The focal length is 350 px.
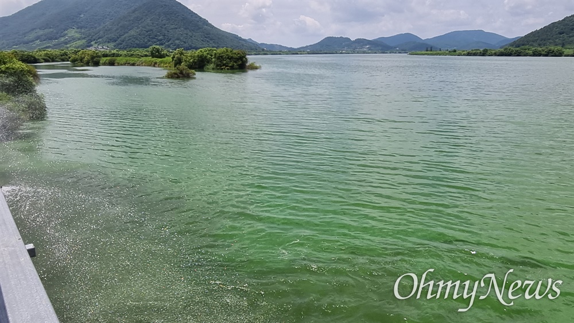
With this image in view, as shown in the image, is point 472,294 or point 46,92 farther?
point 46,92

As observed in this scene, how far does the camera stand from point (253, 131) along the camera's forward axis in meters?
29.1

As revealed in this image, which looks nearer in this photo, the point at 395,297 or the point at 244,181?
the point at 395,297

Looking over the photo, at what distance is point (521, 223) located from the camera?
44.8ft

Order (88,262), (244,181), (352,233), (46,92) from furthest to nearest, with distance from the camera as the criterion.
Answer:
(46,92)
(244,181)
(352,233)
(88,262)

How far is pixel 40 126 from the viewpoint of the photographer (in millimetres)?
30156

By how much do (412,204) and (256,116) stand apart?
2346cm

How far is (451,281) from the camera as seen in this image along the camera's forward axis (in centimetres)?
1023

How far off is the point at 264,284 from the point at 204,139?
18.0 metres

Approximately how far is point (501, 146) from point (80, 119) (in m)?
36.3

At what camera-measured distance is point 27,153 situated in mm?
22047

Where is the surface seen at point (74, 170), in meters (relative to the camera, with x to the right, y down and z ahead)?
(-11.70, 0.52, 19.03)

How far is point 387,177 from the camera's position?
18.4 meters

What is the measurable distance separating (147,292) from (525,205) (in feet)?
50.6

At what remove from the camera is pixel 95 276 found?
10031 mm

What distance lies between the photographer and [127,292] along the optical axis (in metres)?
9.36

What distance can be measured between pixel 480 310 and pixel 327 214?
254 inches

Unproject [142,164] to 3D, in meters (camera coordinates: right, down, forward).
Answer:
(-8.46, 0.18, 20.19)

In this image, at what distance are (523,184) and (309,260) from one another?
509 inches

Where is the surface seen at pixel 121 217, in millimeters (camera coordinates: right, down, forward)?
(-6551, 2222, 13734)

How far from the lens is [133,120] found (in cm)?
3303

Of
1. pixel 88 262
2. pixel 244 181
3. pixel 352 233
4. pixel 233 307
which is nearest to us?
pixel 233 307

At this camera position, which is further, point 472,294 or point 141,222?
point 141,222
